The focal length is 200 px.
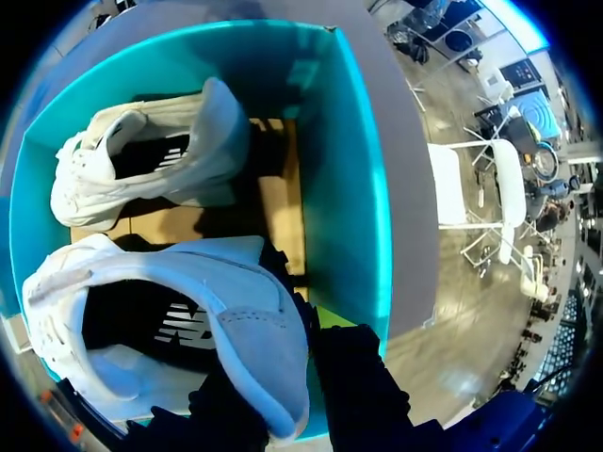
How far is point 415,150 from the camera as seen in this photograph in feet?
0.882

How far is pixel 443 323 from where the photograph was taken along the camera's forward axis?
1.341 meters

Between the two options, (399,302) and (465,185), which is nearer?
(399,302)

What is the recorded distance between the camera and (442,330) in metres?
1.344

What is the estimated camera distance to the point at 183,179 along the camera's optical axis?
11.8cm

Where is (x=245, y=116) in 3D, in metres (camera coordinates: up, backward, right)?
(0.078, -0.117, -0.037)

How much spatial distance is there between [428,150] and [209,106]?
0.346m

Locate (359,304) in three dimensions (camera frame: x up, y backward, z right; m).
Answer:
(-0.045, -0.110, 0.036)

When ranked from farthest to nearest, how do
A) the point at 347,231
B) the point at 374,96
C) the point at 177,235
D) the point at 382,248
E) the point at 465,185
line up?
the point at 465,185, the point at 374,96, the point at 177,235, the point at 347,231, the point at 382,248

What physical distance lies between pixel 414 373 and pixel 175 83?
222.9 cm

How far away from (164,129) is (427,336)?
1.975 m

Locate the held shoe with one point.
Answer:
[187, 321]

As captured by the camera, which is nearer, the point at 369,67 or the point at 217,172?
the point at 217,172

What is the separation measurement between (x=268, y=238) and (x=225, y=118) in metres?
0.138

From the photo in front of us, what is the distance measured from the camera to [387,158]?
0.254 meters

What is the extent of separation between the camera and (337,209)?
0.132 m

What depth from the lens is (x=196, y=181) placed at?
0.132 meters

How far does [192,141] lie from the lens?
0.094 metres
